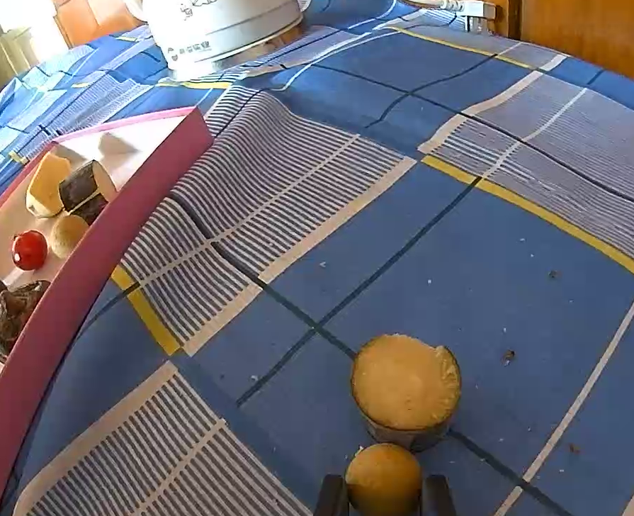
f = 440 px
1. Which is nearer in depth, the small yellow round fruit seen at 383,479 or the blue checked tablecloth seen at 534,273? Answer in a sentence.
In the depth comparison of the small yellow round fruit seen at 383,479 and the blue checked tablecloth seen at 534,273, the closer one is the small yellow round fruit.
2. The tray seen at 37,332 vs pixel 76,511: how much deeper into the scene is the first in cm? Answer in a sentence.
The tray seen at 37,332 is more remote from the camera than pixel 76,511 by 4.0 cm.
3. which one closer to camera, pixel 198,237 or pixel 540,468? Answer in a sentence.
Comparing how far pixel 198,237 and pixel 540,468 are from the camera, the nearer is pixel 540,468.
